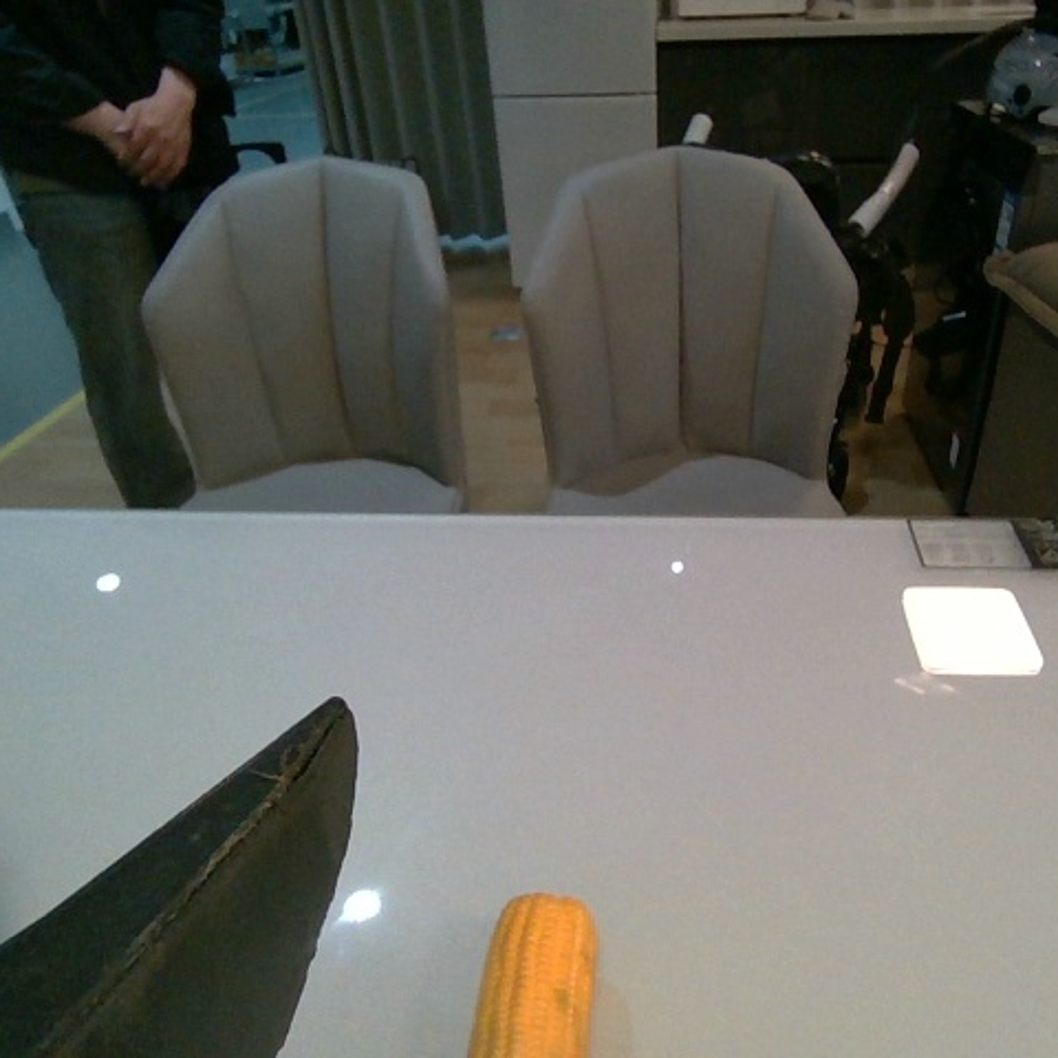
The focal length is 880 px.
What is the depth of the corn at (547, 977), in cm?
37.6
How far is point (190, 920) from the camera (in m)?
0.069
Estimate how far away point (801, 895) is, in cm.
47.3
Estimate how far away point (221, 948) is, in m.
0.073
